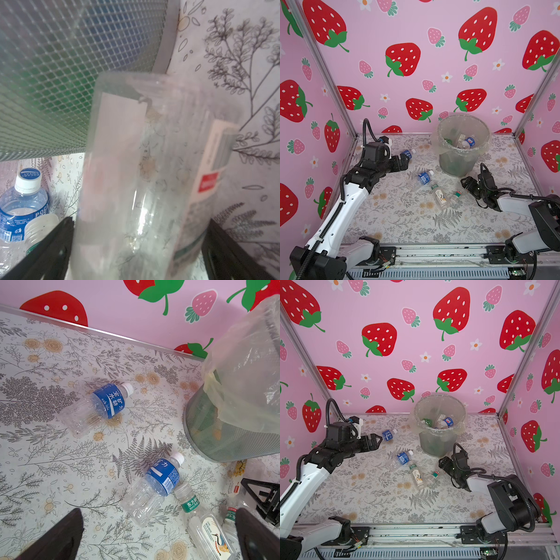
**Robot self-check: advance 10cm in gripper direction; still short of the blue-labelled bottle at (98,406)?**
Yes

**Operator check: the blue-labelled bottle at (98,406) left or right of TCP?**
left

